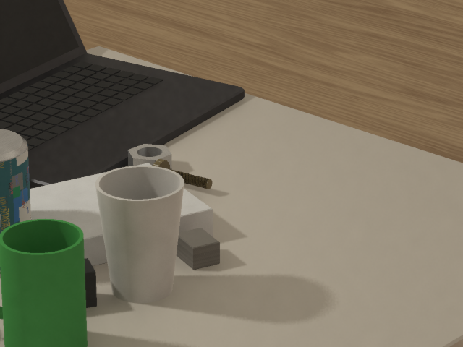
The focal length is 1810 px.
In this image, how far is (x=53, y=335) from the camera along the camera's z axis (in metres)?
1.401

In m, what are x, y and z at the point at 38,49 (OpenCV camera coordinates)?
(-0.212, -0.137, 1.991)

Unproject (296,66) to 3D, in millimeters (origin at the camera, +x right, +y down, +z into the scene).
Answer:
(151, -247, 4164)

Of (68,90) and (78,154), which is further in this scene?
(68,90)

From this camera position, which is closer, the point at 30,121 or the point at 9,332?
the point at 9,332

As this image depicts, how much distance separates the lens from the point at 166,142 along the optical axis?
1832 mm

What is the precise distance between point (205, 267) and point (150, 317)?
104 millimetres

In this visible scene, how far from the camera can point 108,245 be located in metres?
1.497

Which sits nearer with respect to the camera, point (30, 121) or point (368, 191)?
point (368, 191)

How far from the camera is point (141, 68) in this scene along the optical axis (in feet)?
6.571

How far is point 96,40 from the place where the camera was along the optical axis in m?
4.333

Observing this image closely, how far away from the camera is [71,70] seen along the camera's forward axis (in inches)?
78.48

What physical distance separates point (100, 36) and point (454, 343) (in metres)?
2.988

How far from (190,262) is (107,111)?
357 millimetres

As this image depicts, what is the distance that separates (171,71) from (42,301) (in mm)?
680

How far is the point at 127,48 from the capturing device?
14.026 ft

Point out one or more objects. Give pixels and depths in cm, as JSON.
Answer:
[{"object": "cup", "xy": [140, 230], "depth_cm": 147.3}, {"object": "block", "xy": [198, 249], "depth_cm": 155.9}]

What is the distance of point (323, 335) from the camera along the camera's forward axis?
1.457 meters
